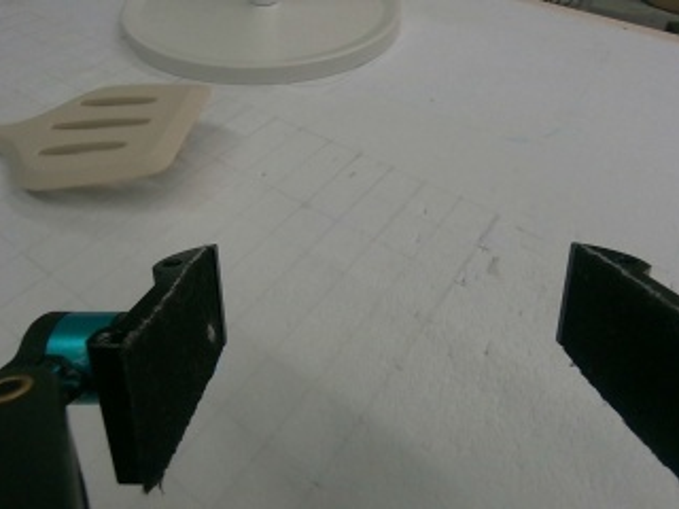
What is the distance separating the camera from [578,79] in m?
0.302

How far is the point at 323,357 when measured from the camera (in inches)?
6.50

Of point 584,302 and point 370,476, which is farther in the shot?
point 370,476

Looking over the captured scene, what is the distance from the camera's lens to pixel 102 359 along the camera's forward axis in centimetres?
6.4

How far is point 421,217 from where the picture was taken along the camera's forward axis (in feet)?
0.699

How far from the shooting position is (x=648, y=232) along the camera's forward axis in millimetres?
209

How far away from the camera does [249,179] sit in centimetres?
23.0

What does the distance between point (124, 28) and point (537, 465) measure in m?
0.355

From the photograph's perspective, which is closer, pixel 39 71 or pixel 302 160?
pixel 302 160

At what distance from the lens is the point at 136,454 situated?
0.067m

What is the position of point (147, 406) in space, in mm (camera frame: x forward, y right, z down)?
(69, -29, 23)

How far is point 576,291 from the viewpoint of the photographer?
9.5 centimetres

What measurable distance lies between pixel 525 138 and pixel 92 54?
28.9 centimetres

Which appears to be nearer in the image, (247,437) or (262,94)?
(247,437)

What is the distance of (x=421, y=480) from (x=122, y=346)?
4.23 inches

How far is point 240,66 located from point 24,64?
15.0 centimetres

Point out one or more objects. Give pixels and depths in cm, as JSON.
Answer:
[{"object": "spatula", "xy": [96, 132], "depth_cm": 24.4}]

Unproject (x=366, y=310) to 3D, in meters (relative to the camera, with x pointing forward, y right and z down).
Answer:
(0.179, 0.010, 0.022)
